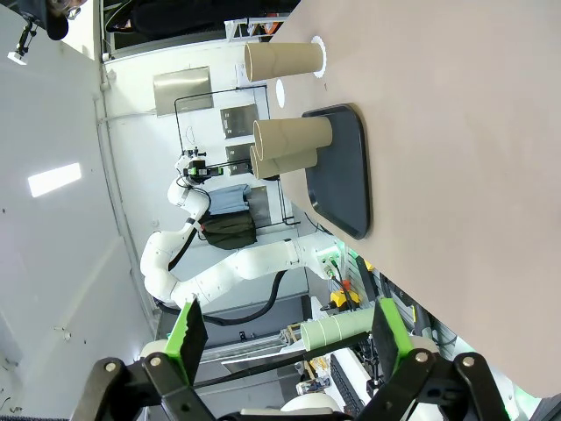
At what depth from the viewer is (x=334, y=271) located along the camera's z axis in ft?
3.693

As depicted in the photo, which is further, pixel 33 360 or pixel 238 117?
pixel 238 117

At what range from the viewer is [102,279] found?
3.164 meters

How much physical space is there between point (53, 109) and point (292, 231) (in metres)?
3.603

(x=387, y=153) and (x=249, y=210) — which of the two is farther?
(x=249, y=210)

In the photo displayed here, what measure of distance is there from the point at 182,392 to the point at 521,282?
31.7cm

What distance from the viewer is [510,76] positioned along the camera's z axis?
0.711 feet

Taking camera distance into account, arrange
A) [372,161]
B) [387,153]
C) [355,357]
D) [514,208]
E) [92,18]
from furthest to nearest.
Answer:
[92,18]
[355,357]
[372,161]
[387,153]
[514,208]

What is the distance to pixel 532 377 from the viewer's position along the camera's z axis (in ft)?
0.758

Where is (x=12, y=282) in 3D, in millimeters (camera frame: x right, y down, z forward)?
(-1843, 434, 1552)

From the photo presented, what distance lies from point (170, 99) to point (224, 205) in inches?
63.39

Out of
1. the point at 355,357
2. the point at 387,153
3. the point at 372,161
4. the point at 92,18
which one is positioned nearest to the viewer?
the point at 387,153

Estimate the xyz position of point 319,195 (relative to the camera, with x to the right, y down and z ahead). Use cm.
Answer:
(9.0, -6.1, 81.8)

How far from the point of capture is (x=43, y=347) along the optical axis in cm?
176.5

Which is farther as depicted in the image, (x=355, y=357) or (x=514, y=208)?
(x=355, y=357)

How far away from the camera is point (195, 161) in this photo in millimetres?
1121

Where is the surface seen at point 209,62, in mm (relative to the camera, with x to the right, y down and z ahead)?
(-994, -2050, 3759)

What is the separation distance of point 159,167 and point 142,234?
3.226 feet

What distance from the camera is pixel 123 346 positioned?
11.265 ft

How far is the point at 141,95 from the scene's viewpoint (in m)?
3.640

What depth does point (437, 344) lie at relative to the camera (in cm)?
62.5

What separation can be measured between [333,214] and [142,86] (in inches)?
152.26

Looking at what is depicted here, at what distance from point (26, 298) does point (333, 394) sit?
84.02 inches
